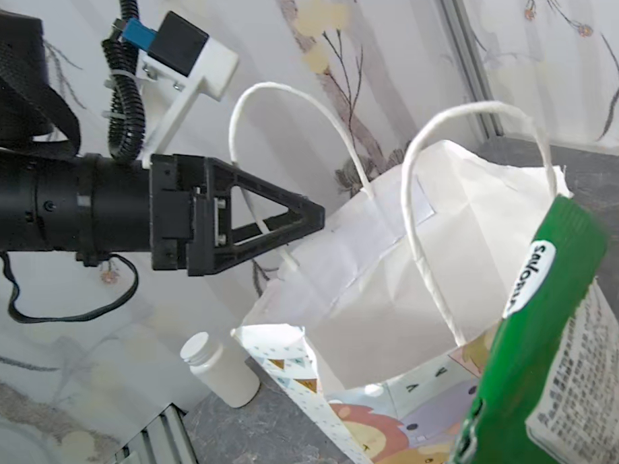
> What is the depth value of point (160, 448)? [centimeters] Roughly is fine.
Roughly 72 cm from the viewpoint.
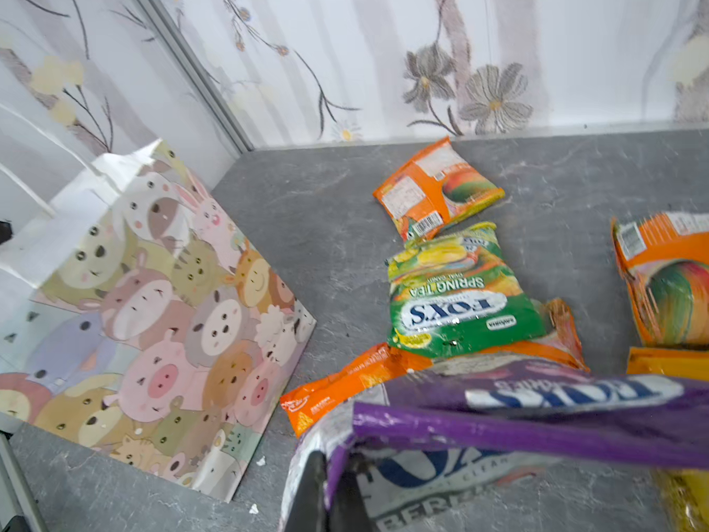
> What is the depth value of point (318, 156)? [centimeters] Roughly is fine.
Roughly 71 cm from the viewpoint.
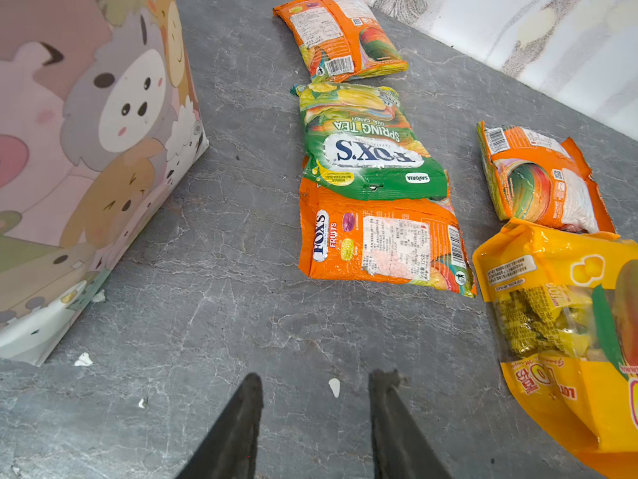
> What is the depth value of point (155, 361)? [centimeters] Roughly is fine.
Roughly 21 cm from the viewpoint.
